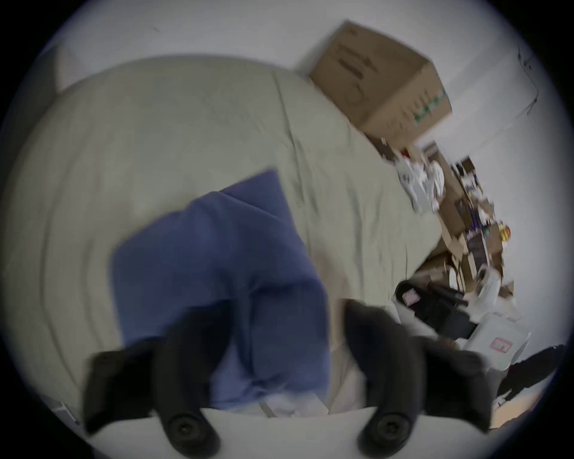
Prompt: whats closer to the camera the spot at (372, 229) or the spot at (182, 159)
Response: spot at (182, 159)

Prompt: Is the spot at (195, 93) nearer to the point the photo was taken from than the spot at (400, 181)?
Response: Yep.

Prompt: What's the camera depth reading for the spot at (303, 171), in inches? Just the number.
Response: 13.6

